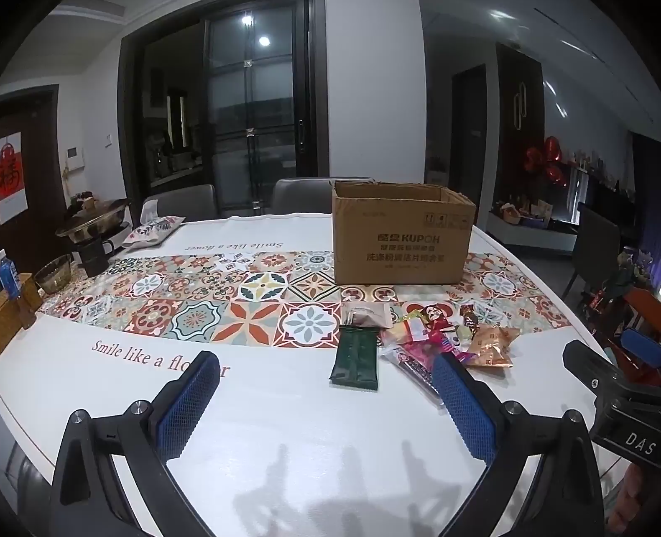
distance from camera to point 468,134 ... 2.60 metres
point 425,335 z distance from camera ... 0.30 metres
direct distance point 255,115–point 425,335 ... 1.63 metres
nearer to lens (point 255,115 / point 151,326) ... point 151,326
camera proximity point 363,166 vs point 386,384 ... point 386,384
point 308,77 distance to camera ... 1.25 metres
